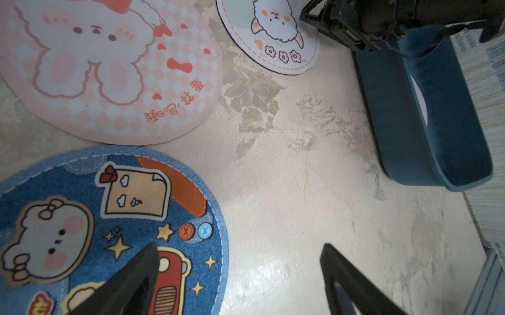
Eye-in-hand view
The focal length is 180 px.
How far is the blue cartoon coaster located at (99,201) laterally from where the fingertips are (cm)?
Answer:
From here, 10.9 cm to the left.
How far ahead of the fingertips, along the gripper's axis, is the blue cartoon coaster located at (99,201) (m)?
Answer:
Looks like 0.041 m.
